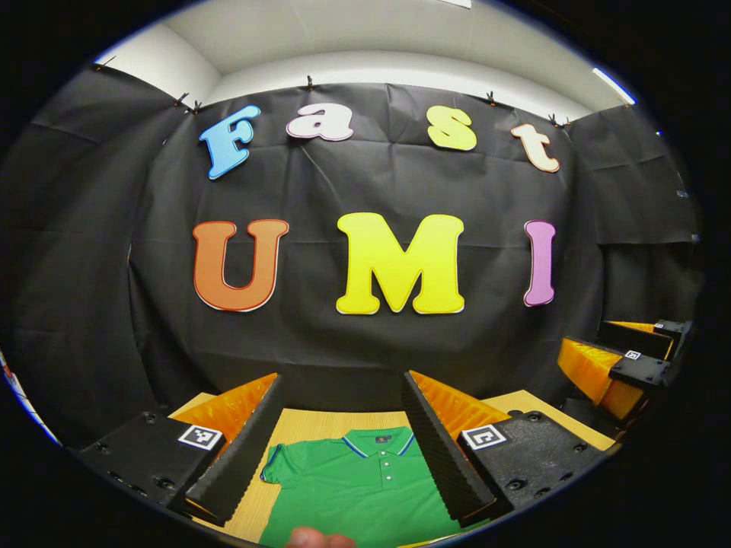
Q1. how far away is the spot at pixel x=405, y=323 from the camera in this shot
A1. 0.591 metres

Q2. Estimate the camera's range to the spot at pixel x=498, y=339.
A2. 0.598 metres

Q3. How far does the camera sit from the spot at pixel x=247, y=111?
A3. 0.619 metres

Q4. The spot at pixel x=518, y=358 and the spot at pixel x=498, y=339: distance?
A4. 0.126 metres

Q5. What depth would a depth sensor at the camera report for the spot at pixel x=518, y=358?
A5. 0.602 metres

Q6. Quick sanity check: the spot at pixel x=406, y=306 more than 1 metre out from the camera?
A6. no

